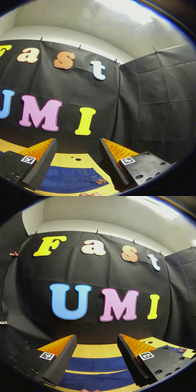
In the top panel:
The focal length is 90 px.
depth of point [45, 115]
(Unit: cm) Leave out the unit.
60
Need depth of point [82, 61] from the camera. (Unit: cm) Leave out the unit.
82
what depth is the yellow table seen at [72, 157] at
(Unit: cm) Leave out the unit.
59
How far is it from the yellow table seen at [72, 157] over to point [76, 81], in cm? Leave out the unit.
81
How far are point [45, 115] and point [75, 53] from each other, in cm? Leave out the unit.
77
Estimate the distance between the camera and point [94, 123]. (Unit: cm) Leave out the unit.
81
